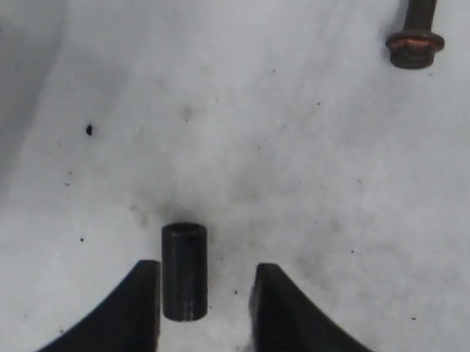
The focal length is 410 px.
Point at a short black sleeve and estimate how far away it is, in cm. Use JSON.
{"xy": [185, 270], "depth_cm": 16.3}
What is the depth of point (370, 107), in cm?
17.9
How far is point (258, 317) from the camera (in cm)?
11.4
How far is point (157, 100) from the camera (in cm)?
16.7
